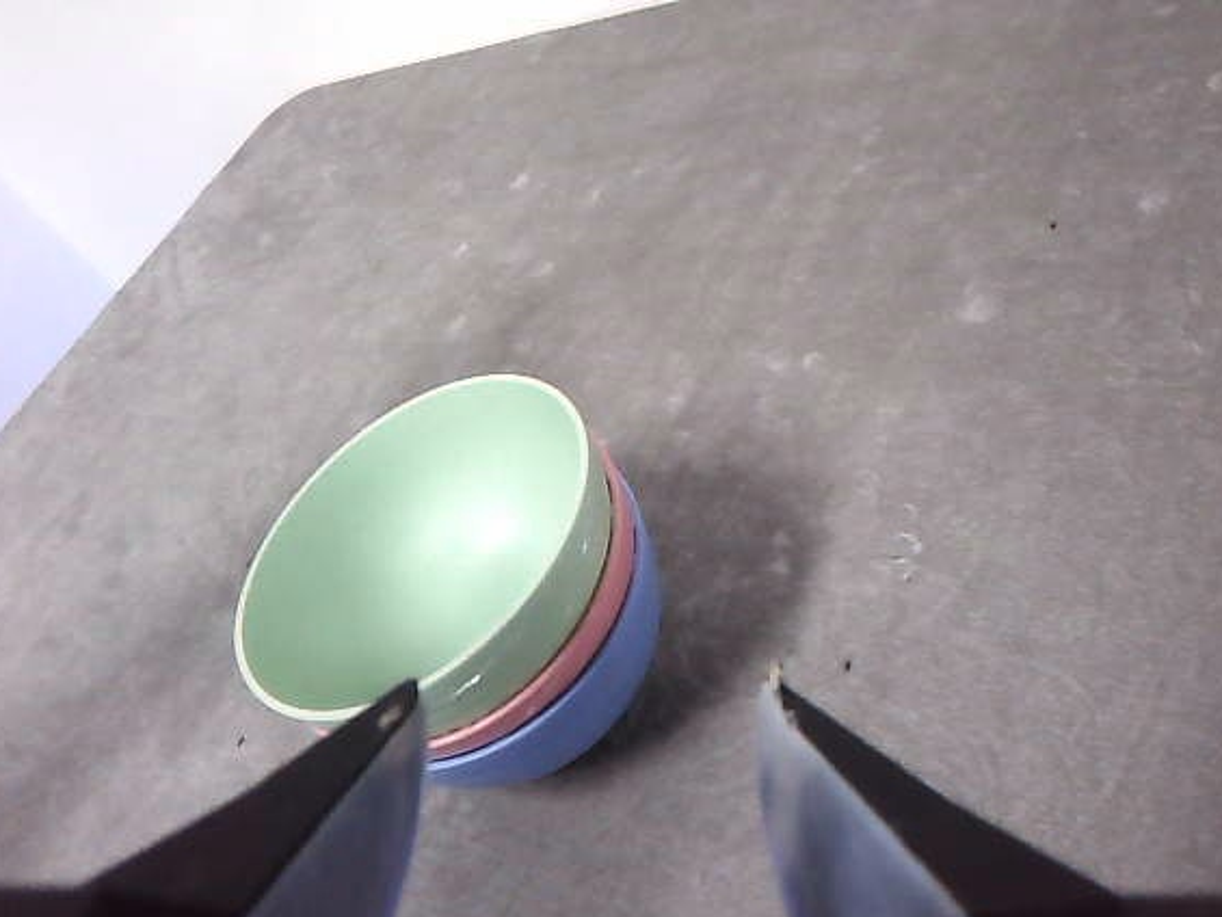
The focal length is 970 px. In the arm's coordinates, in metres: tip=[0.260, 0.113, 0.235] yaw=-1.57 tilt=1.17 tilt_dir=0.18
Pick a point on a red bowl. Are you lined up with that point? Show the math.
Red bowl: at (615, 595)
Where the gripper would land, going straight down: below the image
Offset right in the image ≈ -0.047 m
Offset up in the image ≈ 0.138 m
Image right, in the arm's axes = (cos(yaw), sin(yaw)) = (cos(-1.57), sin(-1.57)) = (0.001, -1.000)
Image up, in the arm's axes = (-sin(yaw), cos(yaw)) = (1.000, 0.001)
Move = offset right × image right + offset up × image up = -0.047 × (0.001, -1.000) + 0.138 × (1.000, 0.001) = (0.138, 0.047) m
Goal = tip + move = (0.260, 0.113) + (0.138, 0.047) = (0.398, 0.160) m
Distance to move = √(0.138² + 0.047²) = 0.146 m
Lined up (within 0.02 m)? 0.146 ≥ 0.02, so no
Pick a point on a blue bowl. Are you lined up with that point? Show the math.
Blue bowl: at (598, 686)
Where the gripper would land, going straight down: below the image
Offset right in the image ≈ -0.062 m
Offset up in the image ≈ 0.118 m
Image right, in the arm's axes = (cos(yaw), sin(yaw)) = (cos(-1.57), sin(-1.57)) = (0.001, -1.000)
Image up, in the arm's axes = (-sin(yaw), cos(yaw)) = (1.000, 0.001)
Move = offset right × image right + offset up × image up = -0.062 × (0.001, -1.000) + 0.118 × (1.000, 0.001) = (0.118, 0.062) m
Goal = tip + move = (0.260, 0.113) + (0.118, 0.062) = (0.378, 0.175) m
Distance to move = √(0.118² + 0.062²) = 0.133 m
Lined up (within 0.02 m)? 0.133 ≥ 0.02, so no
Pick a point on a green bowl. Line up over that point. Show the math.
Green bowl: at (424, 541)
Where the gripper would land, going straight down: below the image
Offset right in the image ≈ -0.143 m
Offset up in the image ≈ 0.213 m
Image right, in the arm's axes = (cos(yaw), sin(yaw)) = (cos(-1.57), sin(-1.57)) = (0.001, -1.000)
Image up, in the arm's axes = (-sin(yaw), cos(yaw)) = (1.000, 0.001)
Move = offset right × image right + offset up × image up = -0.143 × (0.001, -1.000) + 0.213 × (1.000, 0.001) = (0.213, 0.143) m
Goal = tip + move = (0.260, 0.113) + (0.213, 0.143) = (0.473, 0.256) m
Distance to move = √(0.213² + 0.143²) = 0.257 m
Lined up before the move (within 0.02 m)? 0.257 ≥ 0.02, so no
